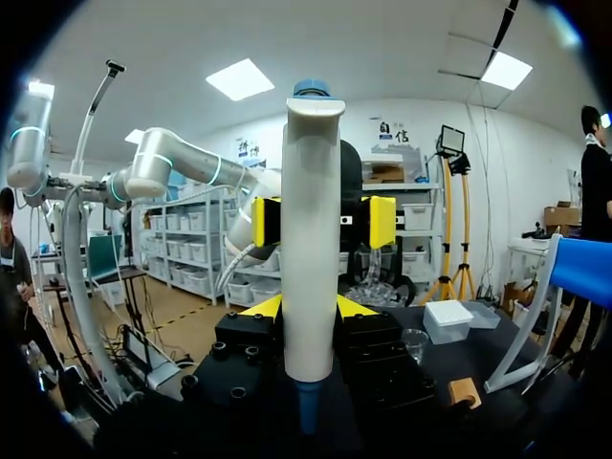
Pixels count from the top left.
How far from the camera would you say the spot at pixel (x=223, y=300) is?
239.8cm

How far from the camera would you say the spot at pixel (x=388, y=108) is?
210.5cm

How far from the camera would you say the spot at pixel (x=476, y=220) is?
177.1cm

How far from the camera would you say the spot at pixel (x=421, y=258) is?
153.6cm

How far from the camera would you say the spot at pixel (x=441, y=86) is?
160.2cm

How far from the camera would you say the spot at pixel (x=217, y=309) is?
211.7cm

